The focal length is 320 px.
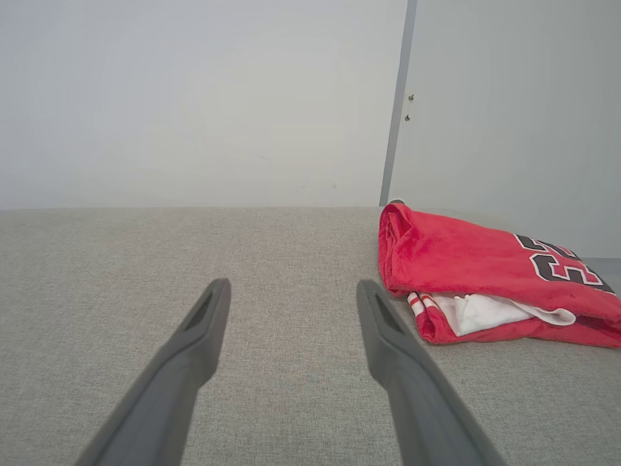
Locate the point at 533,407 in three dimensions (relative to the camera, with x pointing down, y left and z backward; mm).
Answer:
(122, -157, -220)

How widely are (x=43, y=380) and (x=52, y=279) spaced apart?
0.433 feet

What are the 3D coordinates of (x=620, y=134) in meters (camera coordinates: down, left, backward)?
(-0.217, -0.681, -0.731)

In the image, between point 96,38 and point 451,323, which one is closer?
point 451,323

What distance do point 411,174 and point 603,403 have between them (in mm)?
592

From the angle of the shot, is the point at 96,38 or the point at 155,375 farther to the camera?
the point at 96,38

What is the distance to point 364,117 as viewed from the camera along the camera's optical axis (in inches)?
24.80

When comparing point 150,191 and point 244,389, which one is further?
point 150,191

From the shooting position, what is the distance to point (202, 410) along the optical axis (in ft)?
0.667

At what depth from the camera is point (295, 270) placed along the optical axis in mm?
330

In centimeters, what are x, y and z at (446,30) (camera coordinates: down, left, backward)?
(-37.0, -24.7, -61.9)

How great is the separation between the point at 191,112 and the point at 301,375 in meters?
0.553

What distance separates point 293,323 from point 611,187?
91.8 cm

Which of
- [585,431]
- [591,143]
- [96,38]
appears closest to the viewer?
[585,431]

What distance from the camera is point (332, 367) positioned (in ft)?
0.773

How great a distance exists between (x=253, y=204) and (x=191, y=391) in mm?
650

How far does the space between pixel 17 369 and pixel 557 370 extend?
422 millimetres

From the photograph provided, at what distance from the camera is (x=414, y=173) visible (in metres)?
0.755

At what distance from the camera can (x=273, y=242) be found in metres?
0.378

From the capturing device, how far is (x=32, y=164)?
638 mm

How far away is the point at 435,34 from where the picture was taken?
62.1cm

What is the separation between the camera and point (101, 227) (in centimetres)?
40.9

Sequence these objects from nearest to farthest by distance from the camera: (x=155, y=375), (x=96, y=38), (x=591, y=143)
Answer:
(x=155, y=375) → (x=96, y=38) → (x=591, y=143)
